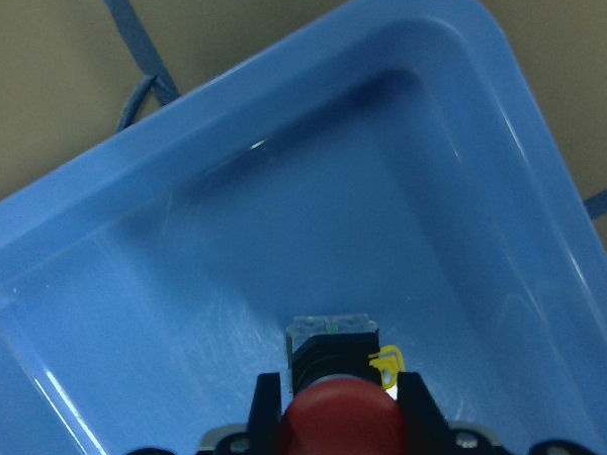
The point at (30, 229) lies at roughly 16.8 centimeters from the camera.
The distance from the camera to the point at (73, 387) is 20.6 centimeters.
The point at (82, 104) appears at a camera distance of 19.3 centimeters.
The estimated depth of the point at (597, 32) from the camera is 19.5 centimeters.
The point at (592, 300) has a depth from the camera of 18.1 centimeters.
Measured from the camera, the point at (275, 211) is 19.6 centimeters away.
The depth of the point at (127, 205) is 19.1 centimeters.
